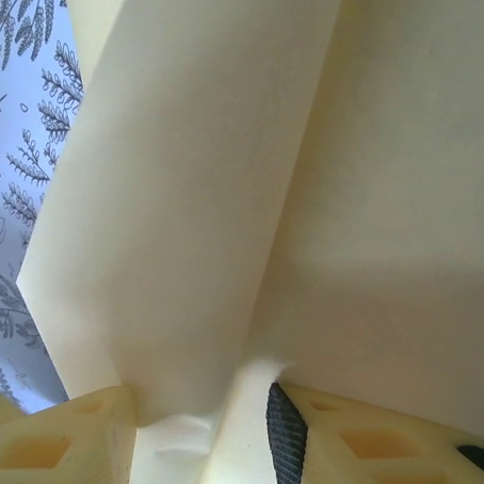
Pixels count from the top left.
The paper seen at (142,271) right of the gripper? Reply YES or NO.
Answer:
NO
